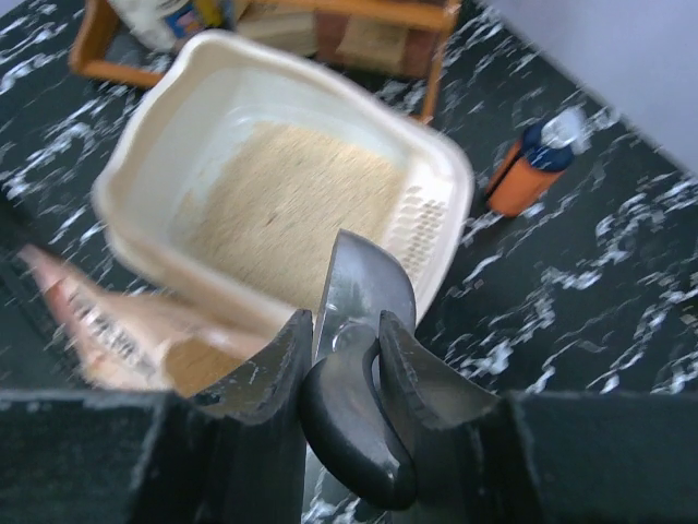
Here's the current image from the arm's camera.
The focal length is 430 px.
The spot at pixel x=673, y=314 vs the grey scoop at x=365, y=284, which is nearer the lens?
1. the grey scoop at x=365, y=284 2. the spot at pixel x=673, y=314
1
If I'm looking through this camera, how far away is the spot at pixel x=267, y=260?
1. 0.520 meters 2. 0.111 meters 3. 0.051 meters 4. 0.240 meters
1
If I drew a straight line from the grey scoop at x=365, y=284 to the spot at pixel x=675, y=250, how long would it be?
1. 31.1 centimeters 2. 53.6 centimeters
2
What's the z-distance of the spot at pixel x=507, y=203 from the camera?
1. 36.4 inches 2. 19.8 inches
2
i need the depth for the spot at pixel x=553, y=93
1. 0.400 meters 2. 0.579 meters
2
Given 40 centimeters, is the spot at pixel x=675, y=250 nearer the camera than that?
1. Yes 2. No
2
